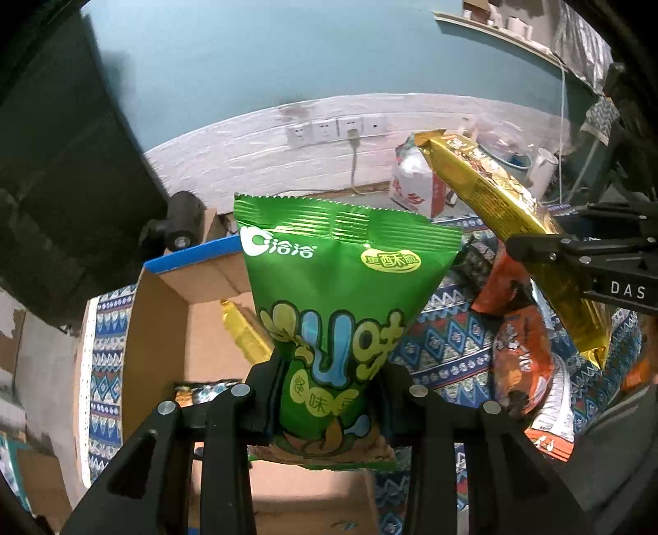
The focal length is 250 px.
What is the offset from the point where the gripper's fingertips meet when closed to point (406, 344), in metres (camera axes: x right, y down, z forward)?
(0.091, 0.042, 0.145)

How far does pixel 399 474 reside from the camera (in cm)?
19.2

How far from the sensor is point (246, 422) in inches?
2.57

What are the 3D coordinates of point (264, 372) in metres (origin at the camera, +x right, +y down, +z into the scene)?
(-0.023, 0.034, 0.085)

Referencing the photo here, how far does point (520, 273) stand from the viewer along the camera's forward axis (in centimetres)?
24.9

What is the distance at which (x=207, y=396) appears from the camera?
0.814 ft

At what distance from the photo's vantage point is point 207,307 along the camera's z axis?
340 mm

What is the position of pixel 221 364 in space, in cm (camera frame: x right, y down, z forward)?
(-13.8, 11.2, 29.4)

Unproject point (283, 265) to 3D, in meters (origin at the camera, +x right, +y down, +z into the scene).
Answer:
(-0.011, -0.003, 0.063)

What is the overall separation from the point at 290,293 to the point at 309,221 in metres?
0.02

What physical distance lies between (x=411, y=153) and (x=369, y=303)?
78.9cm

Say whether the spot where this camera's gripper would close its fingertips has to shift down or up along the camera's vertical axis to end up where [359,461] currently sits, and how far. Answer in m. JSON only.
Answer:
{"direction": "down", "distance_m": 0.037}

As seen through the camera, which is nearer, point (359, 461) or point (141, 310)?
point (359, 461)

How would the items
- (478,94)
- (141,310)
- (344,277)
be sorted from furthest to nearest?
(478,94)
(141,310)
(344,277)

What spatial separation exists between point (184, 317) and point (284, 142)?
66.3 cm

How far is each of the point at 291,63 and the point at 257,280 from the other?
0.77m

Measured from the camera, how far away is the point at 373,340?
6.4 centimetres

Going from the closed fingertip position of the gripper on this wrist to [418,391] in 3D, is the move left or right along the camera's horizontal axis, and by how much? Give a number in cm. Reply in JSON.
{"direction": "right", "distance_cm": 3.1}

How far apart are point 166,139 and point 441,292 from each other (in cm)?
88.7

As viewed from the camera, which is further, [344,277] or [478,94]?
[478,94]

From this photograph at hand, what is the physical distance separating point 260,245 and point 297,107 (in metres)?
0.78

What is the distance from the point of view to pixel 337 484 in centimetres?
20.3

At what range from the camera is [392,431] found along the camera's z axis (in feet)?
0.21

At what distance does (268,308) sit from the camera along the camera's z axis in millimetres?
67

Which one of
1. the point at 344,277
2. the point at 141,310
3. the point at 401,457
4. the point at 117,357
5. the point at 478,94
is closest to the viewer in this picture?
the point at 344,277

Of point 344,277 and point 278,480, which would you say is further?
point 278,480

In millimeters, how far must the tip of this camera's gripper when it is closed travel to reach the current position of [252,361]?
157
